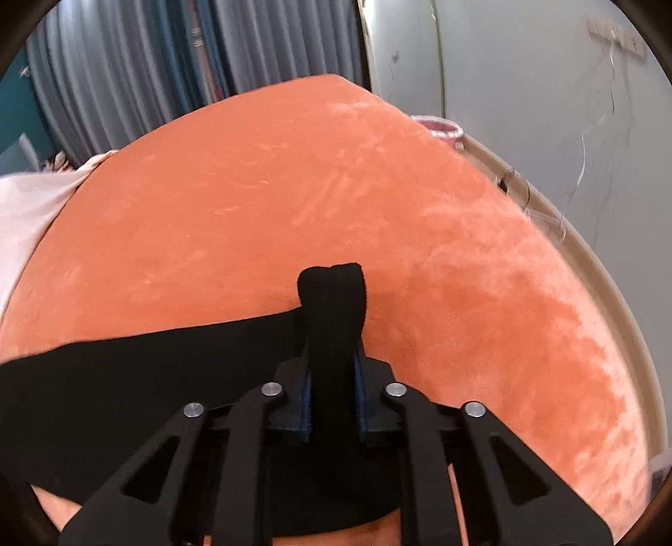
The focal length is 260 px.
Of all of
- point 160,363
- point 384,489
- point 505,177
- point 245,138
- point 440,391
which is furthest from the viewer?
point 505,177

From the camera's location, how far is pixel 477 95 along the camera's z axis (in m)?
1.000

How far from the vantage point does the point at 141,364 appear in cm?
12.0

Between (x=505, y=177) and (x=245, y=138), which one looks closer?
(x=245, y=138)

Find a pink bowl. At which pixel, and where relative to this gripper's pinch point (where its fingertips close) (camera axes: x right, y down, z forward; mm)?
(439, 126), offset (658, -976, 1219)

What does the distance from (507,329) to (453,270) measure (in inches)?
1.86

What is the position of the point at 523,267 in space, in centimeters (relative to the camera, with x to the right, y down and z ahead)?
(12.0, -0.4, 13.4)

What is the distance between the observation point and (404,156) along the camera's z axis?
0.241 meters

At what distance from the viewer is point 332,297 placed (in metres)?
0.120

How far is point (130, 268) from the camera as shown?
0.181m

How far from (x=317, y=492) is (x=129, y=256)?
25.2 cm

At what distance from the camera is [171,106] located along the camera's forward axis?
1112 millimetres

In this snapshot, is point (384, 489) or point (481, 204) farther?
point (481, 204)

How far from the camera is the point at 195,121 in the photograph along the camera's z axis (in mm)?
606

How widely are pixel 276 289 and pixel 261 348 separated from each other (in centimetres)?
3.6

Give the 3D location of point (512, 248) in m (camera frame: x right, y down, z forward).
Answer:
(0.120, -0.017, 0.145)

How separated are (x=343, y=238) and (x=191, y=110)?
169.1 cm

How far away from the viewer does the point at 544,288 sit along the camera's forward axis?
12.1 cm
